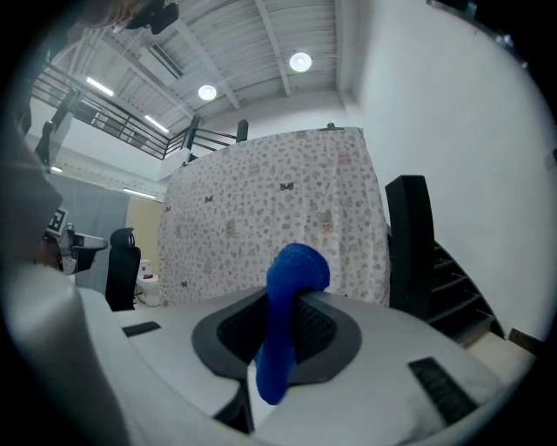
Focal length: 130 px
[request] Give me the range from the camera to the surface at [244, 307]. (Unit: centimeters) Number only.
[reply] 6.7
[request] camera to the blue cloth @ [290, 288] distance pls
(Unit: centimeters) Number only.
[reply] 8.7
[request] The surface at [244, 100]: more than 700 cm from the lens or not?
[reply] nope
[request] Tell which is farther away: the surface at [176, 209] or the surface at [231, 179].
[reply] surface at [176, 209]
[request] Please estimate how far the blue cloth @ [290, 288] lies from the surface at [244, 100]. (Unit: centimeters) Number only.
[reply] 596.3
[request] checking depth order, the surface at [164, 168] or the surface at [184, 300] nearer the camera?
[reply] surface at [184, 300]
